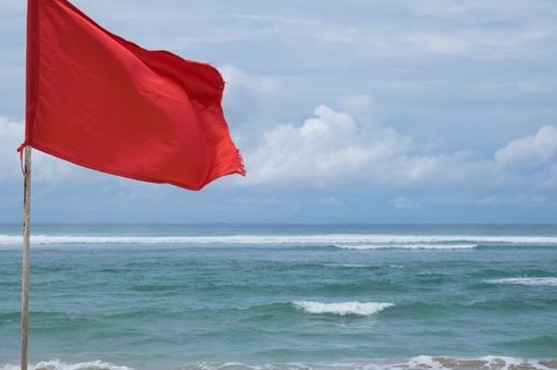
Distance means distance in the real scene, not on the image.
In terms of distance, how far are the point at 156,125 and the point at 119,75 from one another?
1.50ft

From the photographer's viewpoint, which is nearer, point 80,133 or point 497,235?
point 80,133

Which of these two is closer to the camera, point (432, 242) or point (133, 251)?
point (133, 251)

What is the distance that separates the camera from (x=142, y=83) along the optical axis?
5.47m

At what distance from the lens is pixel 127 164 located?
5333 mm

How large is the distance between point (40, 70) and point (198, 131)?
50.1 inches

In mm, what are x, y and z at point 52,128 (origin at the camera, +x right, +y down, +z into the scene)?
(-1572, -392, 5035)

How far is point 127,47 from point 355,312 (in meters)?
13.3

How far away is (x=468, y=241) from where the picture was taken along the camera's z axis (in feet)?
181

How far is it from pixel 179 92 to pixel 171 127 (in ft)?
1.14

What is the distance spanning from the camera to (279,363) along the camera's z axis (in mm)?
12330

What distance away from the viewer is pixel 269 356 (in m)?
12.9

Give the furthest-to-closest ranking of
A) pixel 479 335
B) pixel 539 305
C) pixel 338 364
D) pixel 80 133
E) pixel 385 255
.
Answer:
pixel 385 255 > pixel 539 305 > pixel 479 335 > pixel 338 364 > pixel 80 133

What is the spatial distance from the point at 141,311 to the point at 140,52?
12592 mm

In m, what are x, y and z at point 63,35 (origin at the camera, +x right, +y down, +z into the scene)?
(-1.53, -1.06, 5.13)

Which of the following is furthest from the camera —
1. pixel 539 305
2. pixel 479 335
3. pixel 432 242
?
pixel 432 242

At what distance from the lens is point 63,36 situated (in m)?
5.13

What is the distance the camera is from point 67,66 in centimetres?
513

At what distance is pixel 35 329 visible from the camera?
15.3m

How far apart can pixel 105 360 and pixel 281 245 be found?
3572cm

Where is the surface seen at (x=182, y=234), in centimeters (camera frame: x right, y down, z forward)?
(-922, 474, 6967)

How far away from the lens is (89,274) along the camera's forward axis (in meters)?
25.9
